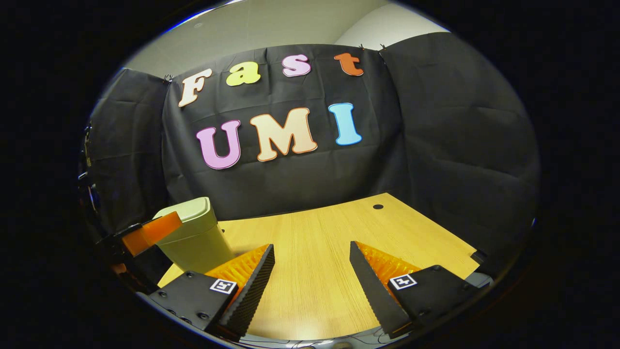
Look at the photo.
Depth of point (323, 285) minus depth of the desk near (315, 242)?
-8.2in
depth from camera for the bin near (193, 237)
11.2in
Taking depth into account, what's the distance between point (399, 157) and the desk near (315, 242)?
33.4in
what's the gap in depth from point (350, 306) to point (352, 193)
26.7in
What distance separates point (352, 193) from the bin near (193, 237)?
34.1in
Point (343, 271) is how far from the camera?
15.7in
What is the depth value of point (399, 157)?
36.6in
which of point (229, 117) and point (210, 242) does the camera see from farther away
point (229, 117)
